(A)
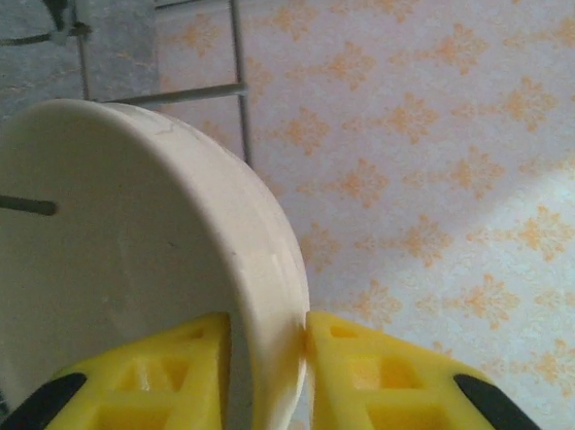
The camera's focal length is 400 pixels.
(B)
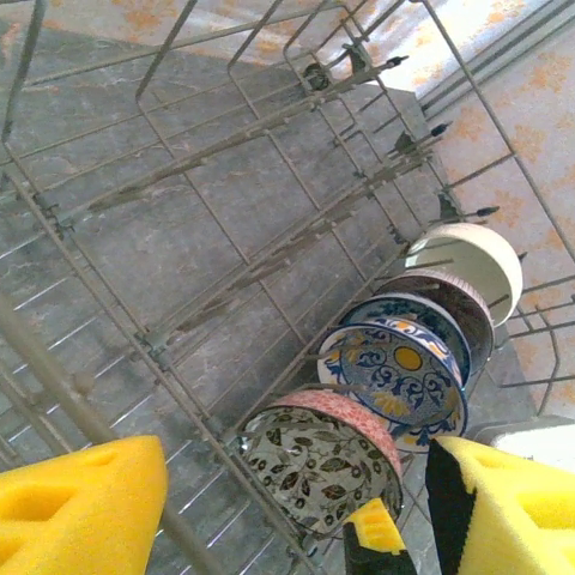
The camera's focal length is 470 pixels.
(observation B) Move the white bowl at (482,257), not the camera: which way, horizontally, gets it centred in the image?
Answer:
left
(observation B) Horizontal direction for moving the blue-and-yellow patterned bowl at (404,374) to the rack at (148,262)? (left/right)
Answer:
left
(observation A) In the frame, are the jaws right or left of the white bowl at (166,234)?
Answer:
right
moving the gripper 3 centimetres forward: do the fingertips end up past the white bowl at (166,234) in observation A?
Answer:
No.
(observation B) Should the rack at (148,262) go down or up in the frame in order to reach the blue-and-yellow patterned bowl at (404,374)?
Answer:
down
